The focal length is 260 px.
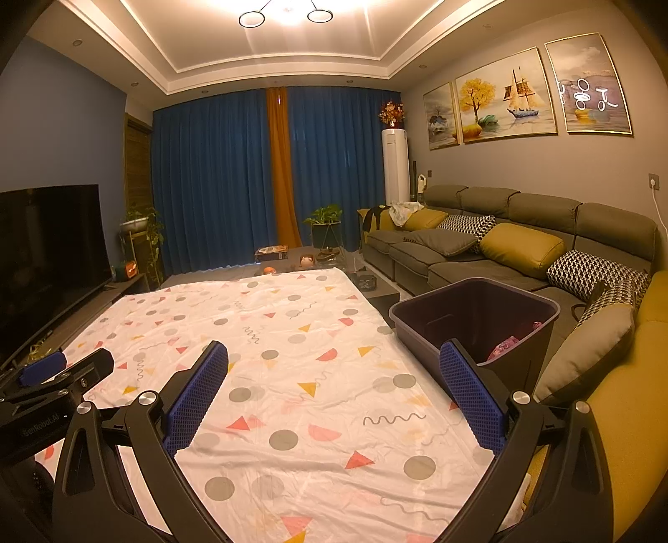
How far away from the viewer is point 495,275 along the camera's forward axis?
1.299 meters

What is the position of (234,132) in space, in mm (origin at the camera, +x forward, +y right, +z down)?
(2783, -1265, -1818)

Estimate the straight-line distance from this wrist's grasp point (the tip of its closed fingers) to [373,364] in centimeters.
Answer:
24.9

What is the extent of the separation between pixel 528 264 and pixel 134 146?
3924 millimetres

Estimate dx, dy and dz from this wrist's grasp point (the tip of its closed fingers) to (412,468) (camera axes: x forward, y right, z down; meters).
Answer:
(0.057, 0.075, 0.149)

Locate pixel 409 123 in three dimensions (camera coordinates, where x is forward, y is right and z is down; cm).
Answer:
(308.5, 108.2, -212.1)

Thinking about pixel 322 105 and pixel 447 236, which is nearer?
pixel 447 236

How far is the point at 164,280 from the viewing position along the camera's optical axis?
9.340 ft

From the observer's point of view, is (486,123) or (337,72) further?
(337,72)

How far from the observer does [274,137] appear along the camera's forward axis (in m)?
2.924

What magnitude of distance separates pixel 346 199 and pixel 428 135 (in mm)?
1405

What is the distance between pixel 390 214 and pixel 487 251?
1388mm

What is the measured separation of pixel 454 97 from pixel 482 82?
480mm

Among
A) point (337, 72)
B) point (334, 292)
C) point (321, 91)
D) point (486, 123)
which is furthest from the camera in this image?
point (321, 91)

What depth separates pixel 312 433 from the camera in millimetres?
241

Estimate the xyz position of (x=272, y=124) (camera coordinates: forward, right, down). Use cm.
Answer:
(287.3, -77.7, -193.2)

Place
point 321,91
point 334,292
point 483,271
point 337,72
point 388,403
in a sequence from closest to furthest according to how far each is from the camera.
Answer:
1. point 388,403
2. point 334,292
3. point 483,271
4. point 337,72
5. point 321,91

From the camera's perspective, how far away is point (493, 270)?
4.555ft

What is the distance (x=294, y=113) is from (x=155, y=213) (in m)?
2.120

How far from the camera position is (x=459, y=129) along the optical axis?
2203mm

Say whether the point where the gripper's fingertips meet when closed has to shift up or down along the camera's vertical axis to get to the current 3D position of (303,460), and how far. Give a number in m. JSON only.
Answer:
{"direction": "down", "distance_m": 0.148}

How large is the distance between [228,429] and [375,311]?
1.165 feet

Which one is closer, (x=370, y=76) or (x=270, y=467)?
(x=270, y=467)

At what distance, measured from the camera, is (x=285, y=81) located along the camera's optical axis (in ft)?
8.530

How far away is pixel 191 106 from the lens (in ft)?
8.260

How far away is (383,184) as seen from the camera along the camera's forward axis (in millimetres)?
3421

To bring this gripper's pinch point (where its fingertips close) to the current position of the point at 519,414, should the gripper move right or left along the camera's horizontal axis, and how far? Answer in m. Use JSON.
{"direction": "right", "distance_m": 0.053}
